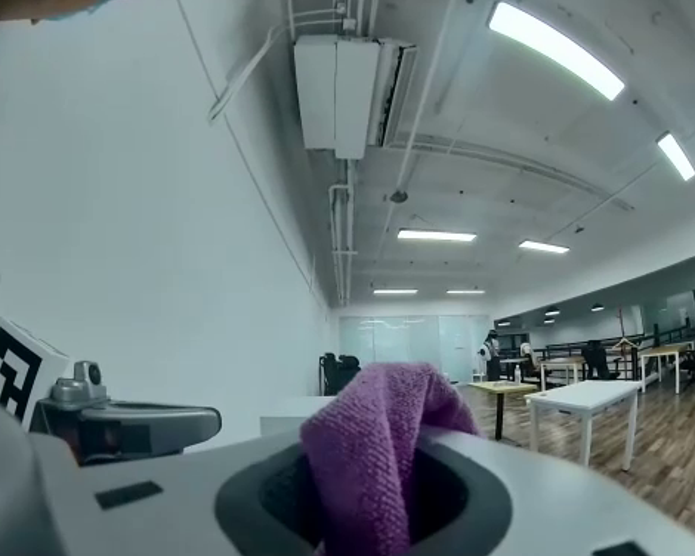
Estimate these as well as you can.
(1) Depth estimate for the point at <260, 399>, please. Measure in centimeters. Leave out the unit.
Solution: 118.9
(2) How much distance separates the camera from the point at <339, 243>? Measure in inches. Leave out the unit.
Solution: 126.1
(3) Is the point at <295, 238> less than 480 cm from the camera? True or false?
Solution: true
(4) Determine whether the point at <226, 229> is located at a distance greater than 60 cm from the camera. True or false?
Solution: true
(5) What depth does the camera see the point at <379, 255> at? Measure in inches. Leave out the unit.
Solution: 211.0
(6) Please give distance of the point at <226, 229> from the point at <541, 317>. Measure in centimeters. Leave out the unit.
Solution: 615.0
